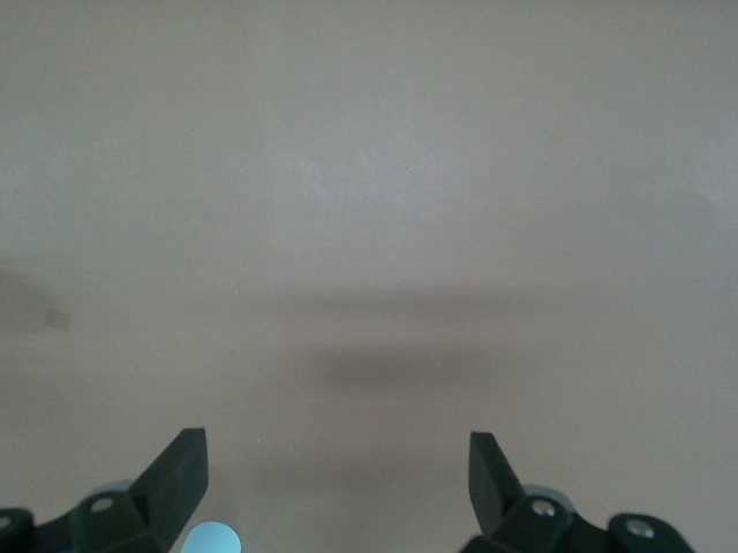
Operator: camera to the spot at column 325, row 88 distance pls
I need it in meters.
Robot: approx. 0.533 metres
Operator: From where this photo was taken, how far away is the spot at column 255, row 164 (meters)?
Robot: approx. 0.545 metres
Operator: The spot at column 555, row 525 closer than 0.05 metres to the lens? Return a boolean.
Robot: false
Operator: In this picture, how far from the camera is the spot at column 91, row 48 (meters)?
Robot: approx. 0.529 metres
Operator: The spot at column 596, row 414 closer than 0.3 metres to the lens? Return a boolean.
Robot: false
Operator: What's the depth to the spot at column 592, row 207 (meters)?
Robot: approx. 0.547 metres
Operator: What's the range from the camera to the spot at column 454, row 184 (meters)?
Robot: approx. 0.545 metres
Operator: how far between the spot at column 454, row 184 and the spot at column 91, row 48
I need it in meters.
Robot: approx. 0.466 metres
